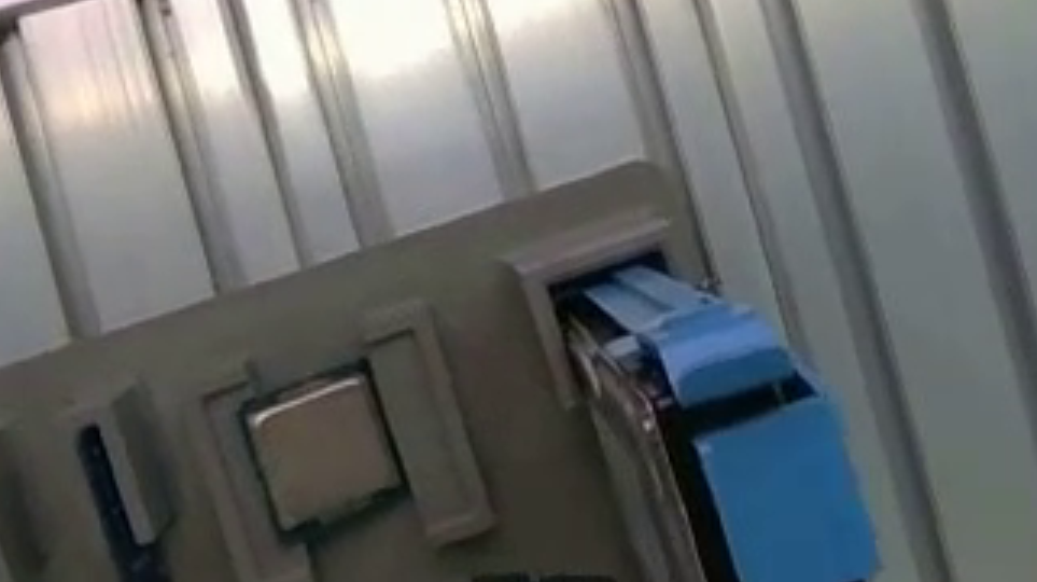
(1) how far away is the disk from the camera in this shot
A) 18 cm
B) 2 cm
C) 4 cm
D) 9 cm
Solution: A
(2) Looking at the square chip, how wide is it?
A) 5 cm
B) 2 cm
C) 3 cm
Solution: C
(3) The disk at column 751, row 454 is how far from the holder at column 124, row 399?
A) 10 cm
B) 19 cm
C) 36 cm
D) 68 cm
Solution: B
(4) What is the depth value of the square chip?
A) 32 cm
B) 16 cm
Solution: A
